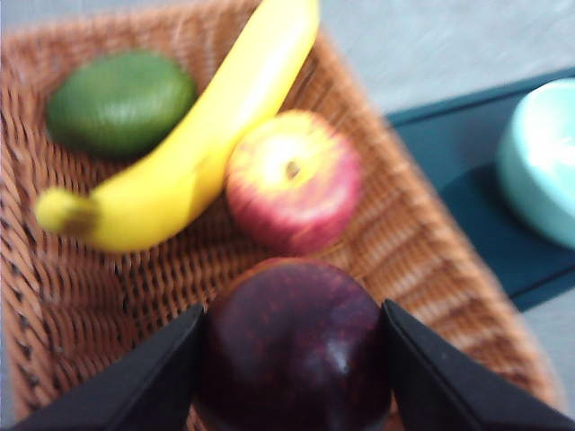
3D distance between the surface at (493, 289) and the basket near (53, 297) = 19.3 cm
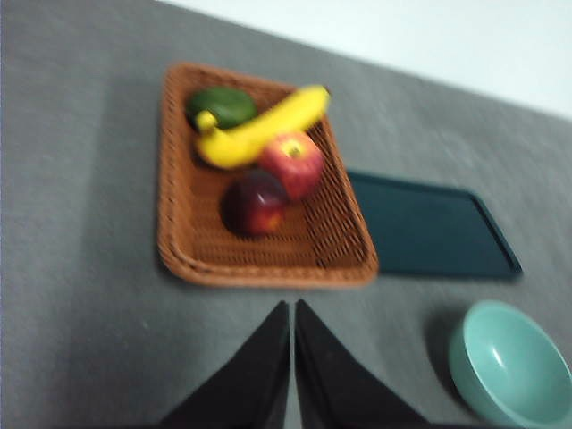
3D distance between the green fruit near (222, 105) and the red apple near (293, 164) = 11.2 cm
